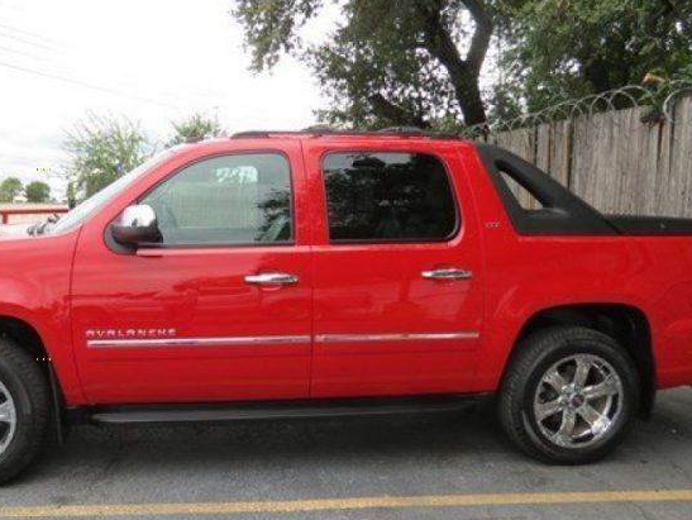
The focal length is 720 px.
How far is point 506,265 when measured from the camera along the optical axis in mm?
4118

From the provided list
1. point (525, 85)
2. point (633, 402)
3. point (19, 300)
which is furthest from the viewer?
point (525, 85)

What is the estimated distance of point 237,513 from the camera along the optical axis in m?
3.57

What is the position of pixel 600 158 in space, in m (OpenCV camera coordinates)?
(2.52, -1.00, 7.45)

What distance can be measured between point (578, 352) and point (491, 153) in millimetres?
1261

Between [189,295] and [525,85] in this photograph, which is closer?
[189,295]

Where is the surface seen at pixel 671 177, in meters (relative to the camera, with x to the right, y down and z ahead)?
(2.77, -0.70, 6.44)

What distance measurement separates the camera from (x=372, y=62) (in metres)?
17.3

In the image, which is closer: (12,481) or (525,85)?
(12,481)

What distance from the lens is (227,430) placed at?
4.76m

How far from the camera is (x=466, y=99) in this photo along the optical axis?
52.2ft

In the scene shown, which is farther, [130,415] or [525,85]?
[525,85]

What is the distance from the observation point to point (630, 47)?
33.5 feet

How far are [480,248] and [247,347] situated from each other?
140cm

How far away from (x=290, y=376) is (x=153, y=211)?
115cm

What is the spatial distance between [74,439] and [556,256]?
3213 mm

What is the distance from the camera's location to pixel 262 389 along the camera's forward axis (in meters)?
3.91

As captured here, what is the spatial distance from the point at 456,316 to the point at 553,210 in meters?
0.92

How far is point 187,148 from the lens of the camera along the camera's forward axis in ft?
13.0

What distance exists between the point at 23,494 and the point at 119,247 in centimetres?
143

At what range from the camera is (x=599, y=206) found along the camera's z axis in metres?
7.47

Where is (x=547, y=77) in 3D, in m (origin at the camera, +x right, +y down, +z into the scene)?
(2.64, -2.39, 9.86)

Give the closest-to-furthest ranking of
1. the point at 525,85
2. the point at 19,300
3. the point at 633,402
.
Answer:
1. the point at 19,300
2. the point at 633,402
3. the point at 525,85
